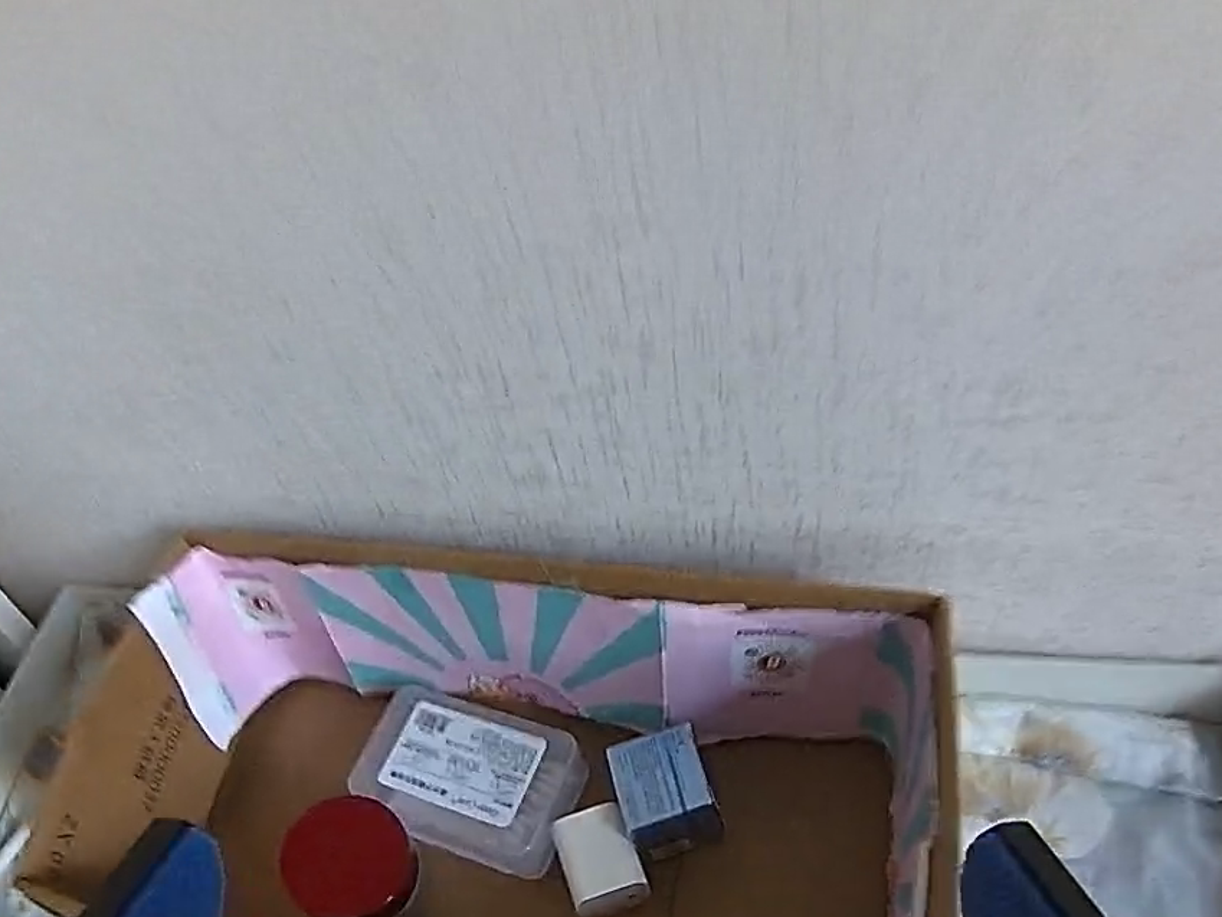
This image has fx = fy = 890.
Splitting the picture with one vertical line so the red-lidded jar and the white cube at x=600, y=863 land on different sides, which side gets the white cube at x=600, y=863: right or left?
right
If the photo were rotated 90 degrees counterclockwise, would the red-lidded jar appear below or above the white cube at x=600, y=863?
below
